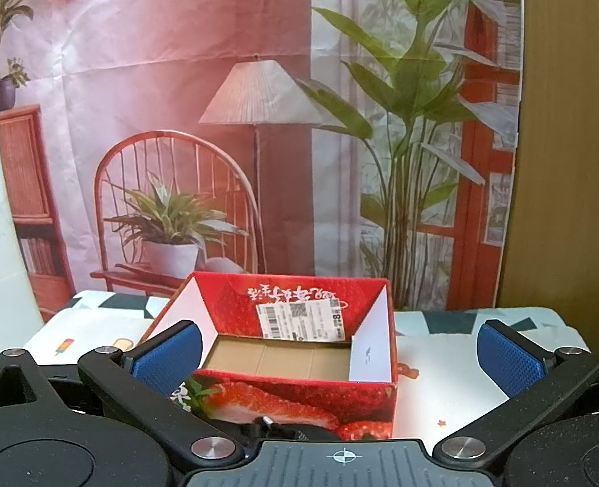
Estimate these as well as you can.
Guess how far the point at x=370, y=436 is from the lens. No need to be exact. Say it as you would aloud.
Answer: Four hundred forty-nine millimetres
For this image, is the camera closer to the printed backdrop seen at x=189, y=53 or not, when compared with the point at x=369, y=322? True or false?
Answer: False
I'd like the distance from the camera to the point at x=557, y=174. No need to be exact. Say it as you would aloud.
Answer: Six hundred eighty-three millimetres
